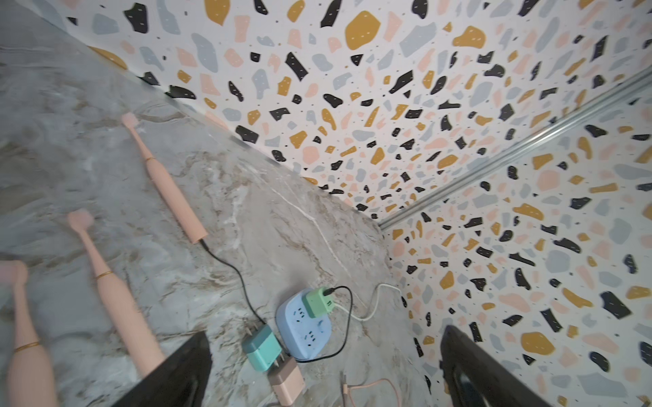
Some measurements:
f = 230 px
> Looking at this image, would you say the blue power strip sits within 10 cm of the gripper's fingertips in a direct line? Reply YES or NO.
NO.
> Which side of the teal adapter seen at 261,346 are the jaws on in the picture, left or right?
right
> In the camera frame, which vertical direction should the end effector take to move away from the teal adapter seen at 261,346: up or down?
up
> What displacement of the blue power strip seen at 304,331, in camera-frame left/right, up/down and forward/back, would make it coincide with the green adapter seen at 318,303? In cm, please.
2.3 to the right / 4.3 up / 0.7 forward
